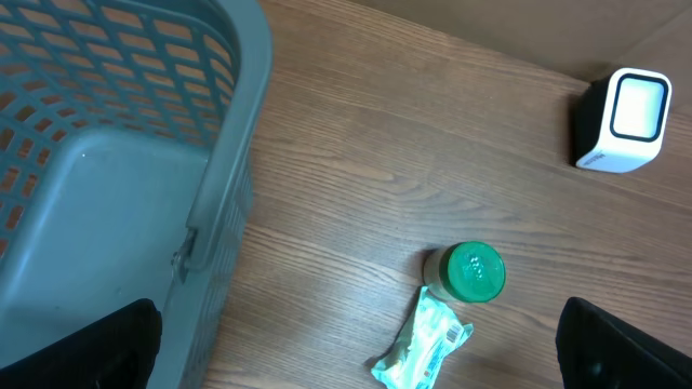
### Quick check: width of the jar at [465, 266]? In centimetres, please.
About 6 centimetres.

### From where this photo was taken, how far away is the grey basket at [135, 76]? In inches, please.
Its depth is about 12 inches.

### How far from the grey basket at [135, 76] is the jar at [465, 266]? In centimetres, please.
~37 centimetres

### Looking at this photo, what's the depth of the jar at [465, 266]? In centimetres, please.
It's roughly 37 centimetres from the lens.

